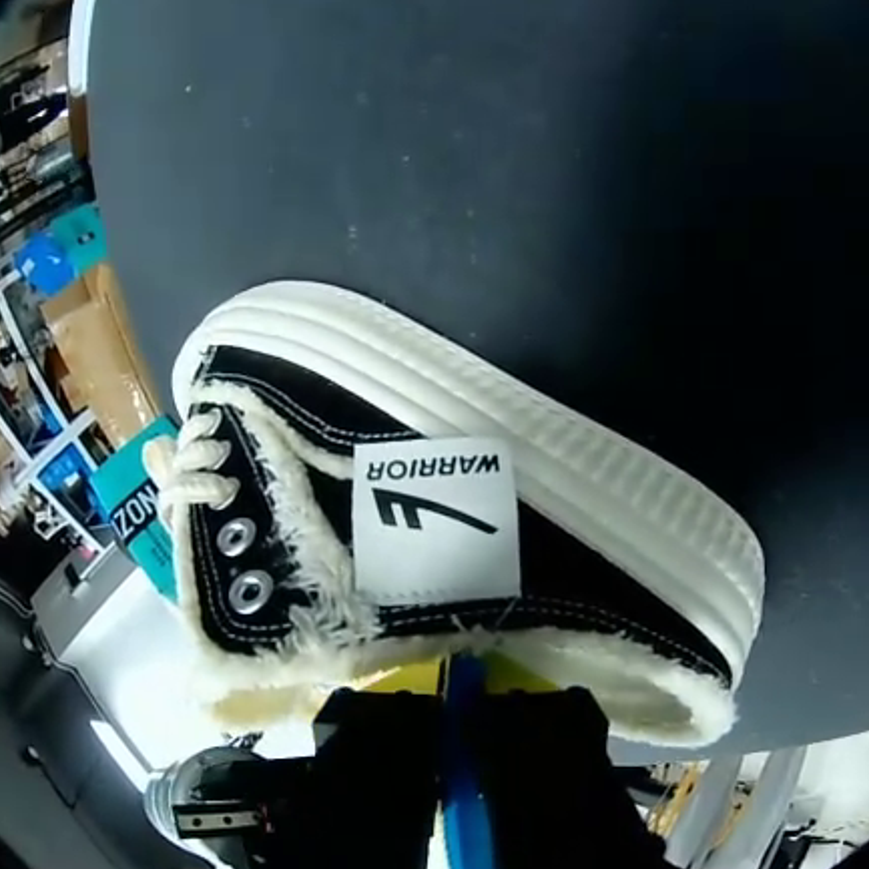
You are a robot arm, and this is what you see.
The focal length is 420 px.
(1) Which way, left or right, should the robot turn its wrist to bring the shoe to the middle of the picture?
Solution: right
(2) Which way should the camera pan to bring the shoe to the middle of the frame: right or left?
Solution: right
